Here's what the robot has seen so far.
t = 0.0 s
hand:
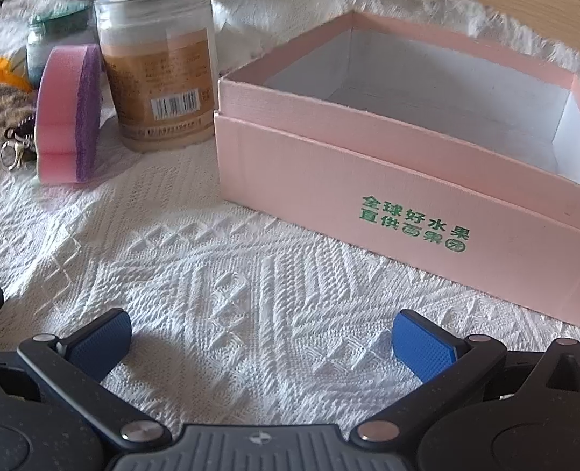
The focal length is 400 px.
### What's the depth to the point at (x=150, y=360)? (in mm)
136 mm.

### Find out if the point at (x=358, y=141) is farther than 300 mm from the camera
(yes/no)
No.

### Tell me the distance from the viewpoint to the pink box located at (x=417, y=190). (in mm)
150 mm.

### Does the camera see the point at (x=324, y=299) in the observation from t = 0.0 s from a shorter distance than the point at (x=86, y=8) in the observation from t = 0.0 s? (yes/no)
Yes.

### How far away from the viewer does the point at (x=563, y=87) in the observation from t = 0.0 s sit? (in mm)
243 mm.

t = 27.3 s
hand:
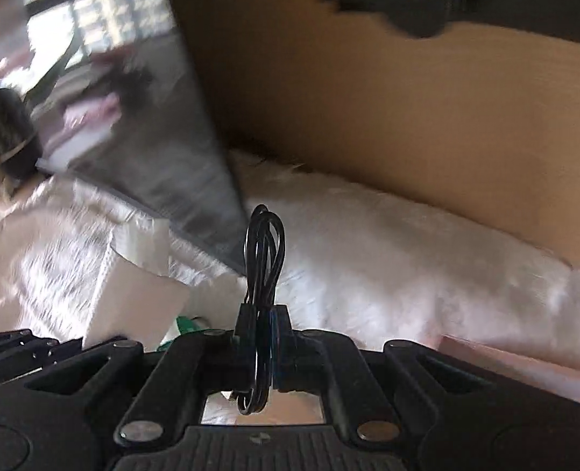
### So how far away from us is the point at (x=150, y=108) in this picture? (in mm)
305 mm.

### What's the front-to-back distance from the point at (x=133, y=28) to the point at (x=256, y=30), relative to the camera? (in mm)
102 mm.

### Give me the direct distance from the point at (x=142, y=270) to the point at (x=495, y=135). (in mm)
265 mm.

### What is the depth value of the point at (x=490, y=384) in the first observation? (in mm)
83 mm.

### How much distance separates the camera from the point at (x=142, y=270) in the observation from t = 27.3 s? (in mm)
204 mm.

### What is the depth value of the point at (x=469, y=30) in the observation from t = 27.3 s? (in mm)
223 mm.

